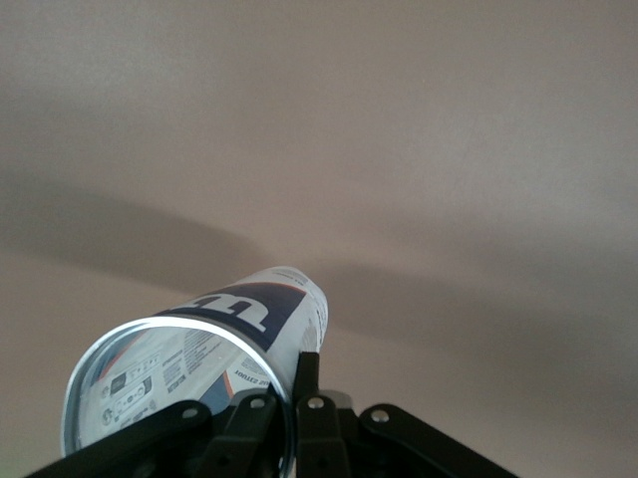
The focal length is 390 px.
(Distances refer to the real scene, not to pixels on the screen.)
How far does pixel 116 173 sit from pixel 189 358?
272 millimetres

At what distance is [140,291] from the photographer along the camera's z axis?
414 mm

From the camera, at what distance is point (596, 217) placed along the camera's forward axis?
0.426 metres

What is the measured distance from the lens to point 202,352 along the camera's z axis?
0.639 ft

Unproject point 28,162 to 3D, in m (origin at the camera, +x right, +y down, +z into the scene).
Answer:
(-0.287, -0.079, 0.375)

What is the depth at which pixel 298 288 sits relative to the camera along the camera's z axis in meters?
0.224

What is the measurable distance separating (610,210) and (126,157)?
1.700 ft

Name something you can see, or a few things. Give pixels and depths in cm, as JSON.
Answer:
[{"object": "tennis can", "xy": [199, 367], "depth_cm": 18.9}]

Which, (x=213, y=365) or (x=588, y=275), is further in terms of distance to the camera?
(x=588, y=275)

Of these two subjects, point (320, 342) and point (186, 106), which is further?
point (186, 106)

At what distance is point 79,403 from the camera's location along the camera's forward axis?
0.142m

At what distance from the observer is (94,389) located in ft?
0.481

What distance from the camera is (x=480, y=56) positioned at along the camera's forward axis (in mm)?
376

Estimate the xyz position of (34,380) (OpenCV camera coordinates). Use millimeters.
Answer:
(-326, 156, 434)

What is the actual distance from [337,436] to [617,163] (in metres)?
0.464

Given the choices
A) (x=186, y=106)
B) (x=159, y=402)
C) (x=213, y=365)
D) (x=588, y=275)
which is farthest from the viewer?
(x=588, y=275)

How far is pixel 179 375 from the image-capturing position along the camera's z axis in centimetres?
17.8

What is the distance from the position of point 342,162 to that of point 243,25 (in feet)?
0.515
